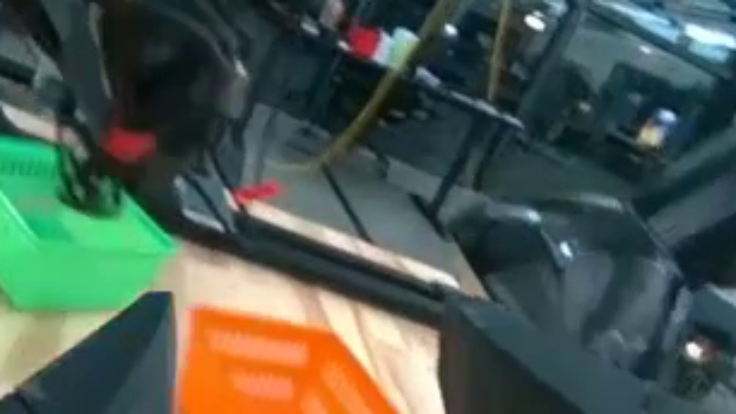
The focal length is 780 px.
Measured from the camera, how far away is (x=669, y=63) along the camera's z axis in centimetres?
437.4

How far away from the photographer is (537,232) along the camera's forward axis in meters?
0.387

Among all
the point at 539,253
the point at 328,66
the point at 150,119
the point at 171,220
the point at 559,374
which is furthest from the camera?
the point at 328,66

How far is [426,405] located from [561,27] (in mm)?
3892

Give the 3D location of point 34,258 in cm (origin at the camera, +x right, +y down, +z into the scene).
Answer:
(-20.1, 3.1, 44.8)

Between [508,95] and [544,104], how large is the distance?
0.204m

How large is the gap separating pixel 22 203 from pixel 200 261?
160 mm

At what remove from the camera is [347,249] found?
2.767 ft

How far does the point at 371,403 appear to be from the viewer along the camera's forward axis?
47.3cm

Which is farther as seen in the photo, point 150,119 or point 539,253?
point 539,253

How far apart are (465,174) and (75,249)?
3.899 metres

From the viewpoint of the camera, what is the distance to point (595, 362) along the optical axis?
8.8cm

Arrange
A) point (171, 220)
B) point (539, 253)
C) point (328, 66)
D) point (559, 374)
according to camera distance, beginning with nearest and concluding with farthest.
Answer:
point (559, 374) → point (539, 253) → point (171, 220) → point (328, 66)

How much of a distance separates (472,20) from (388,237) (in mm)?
1374

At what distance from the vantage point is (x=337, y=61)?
404.0cm

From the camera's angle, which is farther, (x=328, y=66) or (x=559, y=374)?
(x=328, y=66)

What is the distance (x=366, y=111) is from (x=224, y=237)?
3483mm

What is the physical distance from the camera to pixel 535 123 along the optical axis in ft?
14.274

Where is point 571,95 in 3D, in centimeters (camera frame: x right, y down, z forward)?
(105.0, -59.3, 434.1)

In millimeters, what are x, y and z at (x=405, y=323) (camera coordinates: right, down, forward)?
(32, 111, 764)

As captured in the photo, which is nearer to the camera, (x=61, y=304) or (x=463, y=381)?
(x=463, y=381)

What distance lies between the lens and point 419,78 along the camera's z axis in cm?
408.6

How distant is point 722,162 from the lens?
14.85 inches
